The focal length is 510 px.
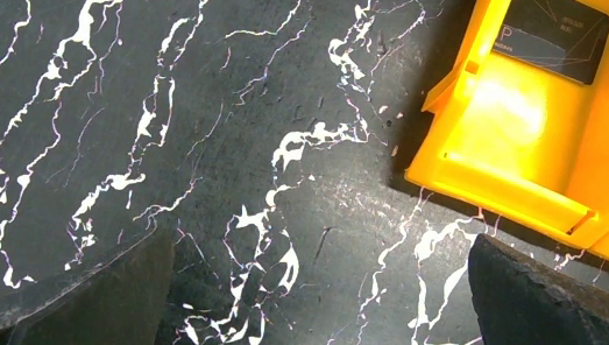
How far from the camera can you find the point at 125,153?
0.32 m

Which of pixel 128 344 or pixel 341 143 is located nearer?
pixel 128 344

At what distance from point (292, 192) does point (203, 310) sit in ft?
0.29

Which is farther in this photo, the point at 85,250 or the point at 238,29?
the point at 238,29

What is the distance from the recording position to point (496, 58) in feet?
1.09

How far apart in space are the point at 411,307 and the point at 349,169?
95 mm

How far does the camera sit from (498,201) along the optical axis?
288 millimetres

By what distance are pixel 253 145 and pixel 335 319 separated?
12.1 cm

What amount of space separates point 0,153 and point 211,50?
14.2 cm

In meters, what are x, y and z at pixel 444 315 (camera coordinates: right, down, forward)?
(0.089, 0.090, 0.313)

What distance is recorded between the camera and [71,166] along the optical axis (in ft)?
1.02

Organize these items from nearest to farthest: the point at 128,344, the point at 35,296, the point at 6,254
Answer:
the point at 35,296 → the point at 128,344 → the point at 6,254

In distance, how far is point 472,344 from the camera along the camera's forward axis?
12.27 inches

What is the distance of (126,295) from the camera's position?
0.12 m

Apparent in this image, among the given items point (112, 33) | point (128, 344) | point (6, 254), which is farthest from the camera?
point (112, 33)

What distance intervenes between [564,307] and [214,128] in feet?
0.85

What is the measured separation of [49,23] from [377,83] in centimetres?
21.2

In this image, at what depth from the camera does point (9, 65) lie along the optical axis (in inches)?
12.54

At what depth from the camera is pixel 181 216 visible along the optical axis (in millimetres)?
312

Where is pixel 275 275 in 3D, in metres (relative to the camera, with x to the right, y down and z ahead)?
(-0.018, 0.064, 0.311)

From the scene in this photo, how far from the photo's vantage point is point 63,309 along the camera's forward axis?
91mm

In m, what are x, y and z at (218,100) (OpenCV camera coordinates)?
(-0.054, -0.045, 0.323)

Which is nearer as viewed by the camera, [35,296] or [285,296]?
[35,296]
